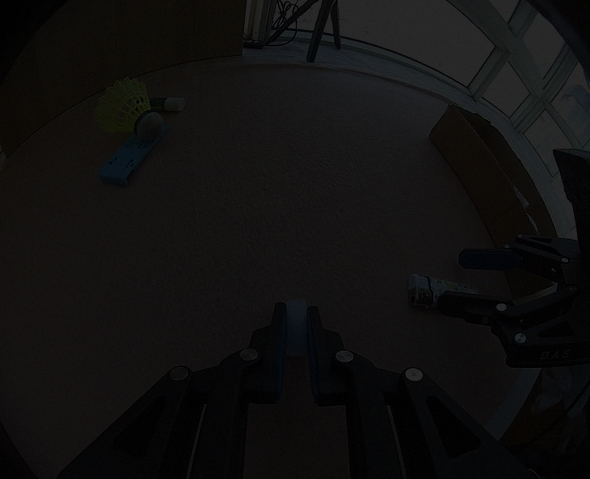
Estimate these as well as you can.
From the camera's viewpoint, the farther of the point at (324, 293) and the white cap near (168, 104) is the white cap near (168, 104).
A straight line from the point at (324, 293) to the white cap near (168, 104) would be 10 inches long.
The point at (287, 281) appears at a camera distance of 6 inches.
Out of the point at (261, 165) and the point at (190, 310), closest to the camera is the point at (190, 310).
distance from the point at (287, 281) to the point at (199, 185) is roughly 4 inches
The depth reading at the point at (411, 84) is 14 inches.
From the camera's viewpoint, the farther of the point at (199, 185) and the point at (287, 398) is the point at (199, 185).
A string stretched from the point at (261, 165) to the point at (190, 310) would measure 5 inches.
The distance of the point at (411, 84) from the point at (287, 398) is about 23 inches.
